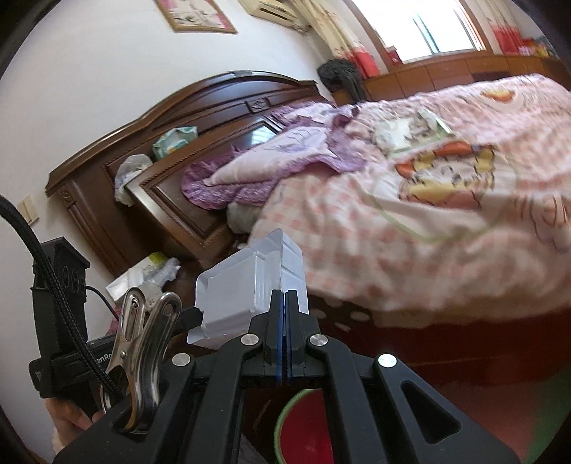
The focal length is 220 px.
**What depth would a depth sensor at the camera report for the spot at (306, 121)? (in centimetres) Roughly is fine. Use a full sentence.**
In this image, the depth of the spot at (306, 121) is roughly 104 cm.

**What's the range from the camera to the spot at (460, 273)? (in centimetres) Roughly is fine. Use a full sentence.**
The scene depth at the spot at (460, 273) is 19 cm.

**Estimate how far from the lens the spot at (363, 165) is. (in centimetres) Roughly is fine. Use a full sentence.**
Relative to the camera, the spot at (363, 165) sits at a depth of 42 cm.

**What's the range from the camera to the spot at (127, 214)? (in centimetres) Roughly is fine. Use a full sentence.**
From the lens, the spot at (127, 214) is about 55 cm away.

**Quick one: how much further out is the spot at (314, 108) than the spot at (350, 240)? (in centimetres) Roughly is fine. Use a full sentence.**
The spot at (314, 108) is more remote from the camera than the spot at (350, 240) by 89 cm.

